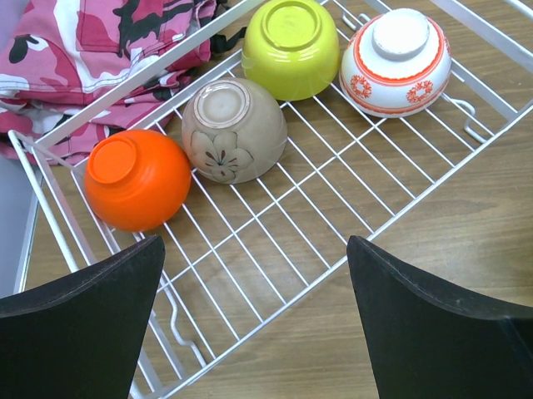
Could the gripper sweep through the whole right half of the photo and hit the part of the orange bowl located at <137, 179>?
=> No
Would turning the camera to the right make the orange bowl located at <137, 179> drift toward the edge of the frame?
=> Yes
